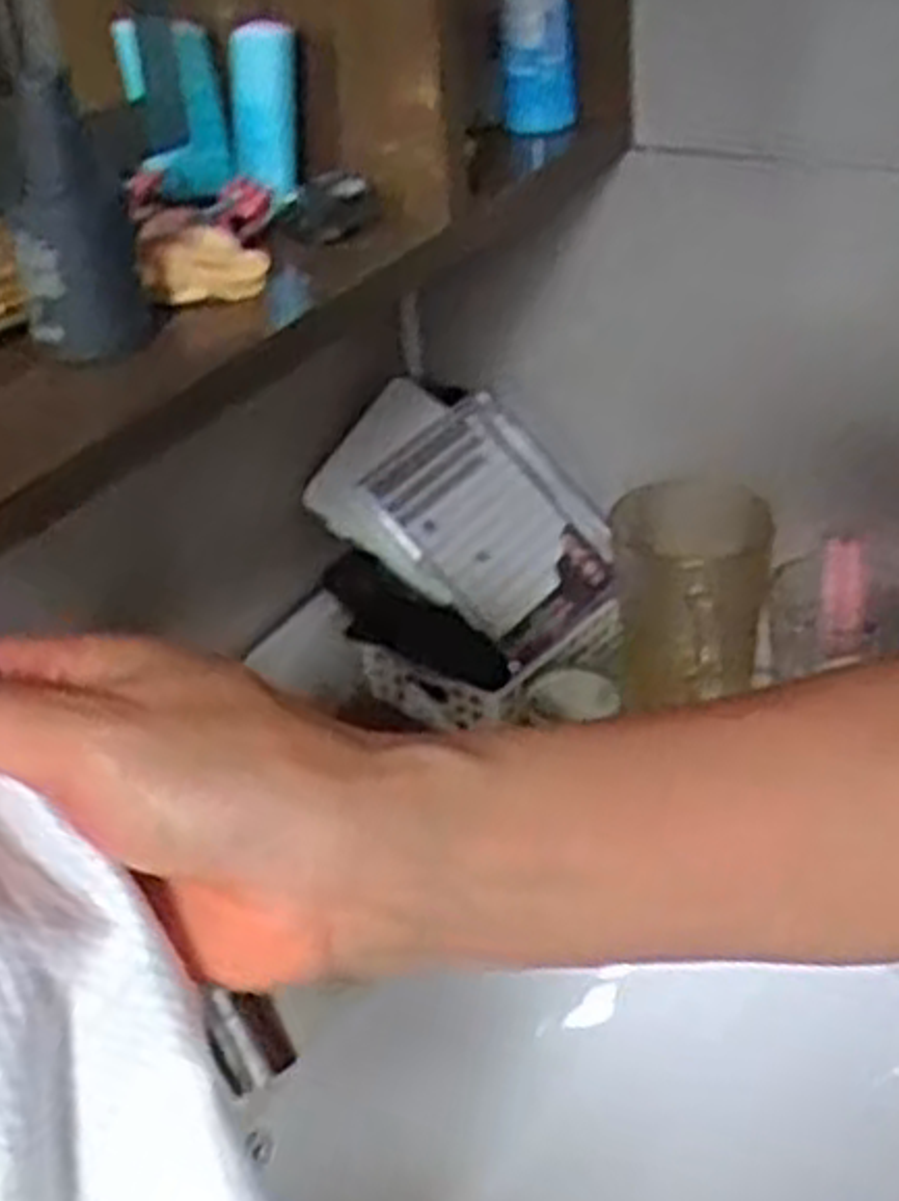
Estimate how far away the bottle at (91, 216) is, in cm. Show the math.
Endpoints: (30, 75), (100, 360)
Real size ≈ 10.0 cm
Size in the image = √((100 − 30)² + (360 − 75)²) = 293 px
Focal length ≈ 1400 px
Distance = focal length × real size ÷ size in the image = 1400 × 10.0 ÷ 293 = 47.8 cm
